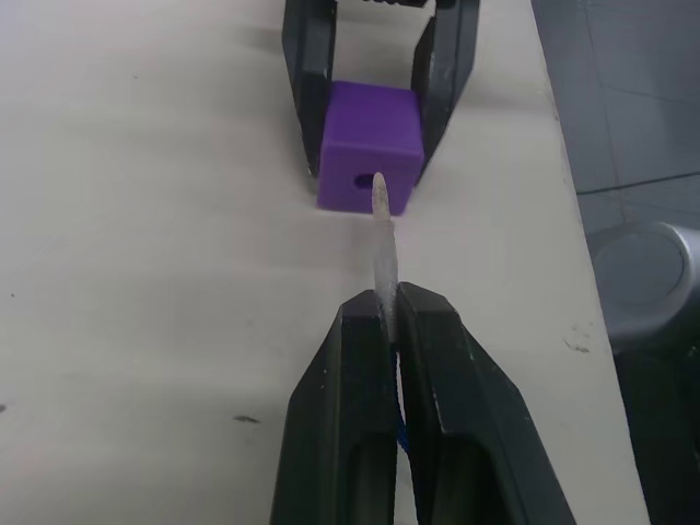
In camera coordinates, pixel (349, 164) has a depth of 4.8 inches.
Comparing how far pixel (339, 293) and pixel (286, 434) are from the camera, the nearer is pixel (286, 434).
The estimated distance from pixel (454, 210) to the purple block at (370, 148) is 1.6 inches.
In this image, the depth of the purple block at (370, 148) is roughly 4.6 inches.
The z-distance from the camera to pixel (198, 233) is 5.1 inches.
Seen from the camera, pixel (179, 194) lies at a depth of 5.3 inches.
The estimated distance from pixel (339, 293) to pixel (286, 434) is 2.5 inches.
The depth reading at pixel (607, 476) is 4.2 inches.
